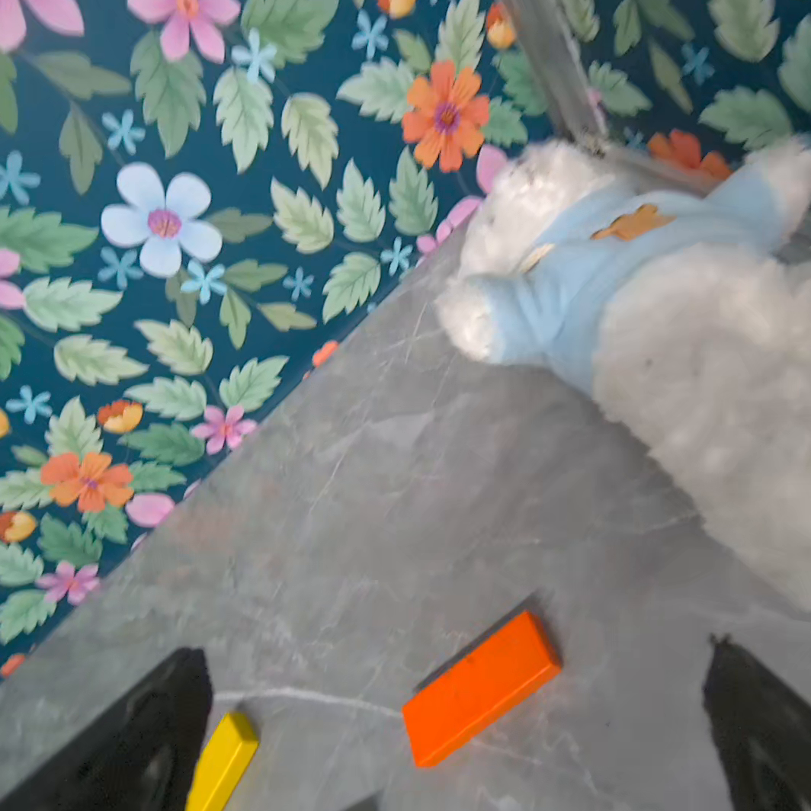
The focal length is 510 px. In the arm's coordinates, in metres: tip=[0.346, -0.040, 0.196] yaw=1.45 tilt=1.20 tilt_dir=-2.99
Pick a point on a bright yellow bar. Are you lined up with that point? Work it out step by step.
Bright yellow bar: at (230, 751)
Where the gripper would land if lowered straight down: (689, 750)
Gap right in the image ≈ -0.278 m
Gap up in the image ≈ 0.007 m
Image right, in the arm's axes = (cos(yaw), sin(yaw)) = (cos(1.45), sin(1.45)) = (0.121, 0.993)
Image up, in the arm's axes = (-sin(yaw), cos(yaw)) = (-0.993, 0.121)
Move = gap right × image right + gap up × image up = -0.278 × (0.121, 0.993) + 0.007 × (-0.993, 0.121) = (-0.041, -0.275) m
Goal = tip + move = (0.346, -0.040) + (-0.041, -0.275) = (0.305, -0.315) m
Length of the move = √((-0.041)² + (-0.275)²) = 0.278 m
Lined up (within 0.02 m)? 0.278 ≥ 0.02, so no
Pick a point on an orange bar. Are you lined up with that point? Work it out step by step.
Orange bar: at (509, 665)
Where the gripper would land if lowered straight down: (689, 750)
Gap right in the image ≈ -0.074 m
Gap up in the image ≈ 0.035 m
Image right, in the arm's axes = (cos(yaw), sin(yaw)) = (cos(1.45), sin(1.45)) = (0.121, 0.993)
Image up, in the arm's axes = (-sin(yaw), cos(yaw)) = (-0.993, 0.121)
Move = gap right × image right + gap up × image up = -0.074 × (0.121, 0.993) + 0.035 × (-0.993, 0.121) = (-0.044, -0.069) m
Goal = tip + move = (0.346, -0.040) + (-0.044, -0.069) = (0.302, -0.109) m
Length of the move = √((-0.044)² + (-0.069)²) = 0.082 m
Lined up (within 0.02 m)? 0.082 ≥ 0.02, so no
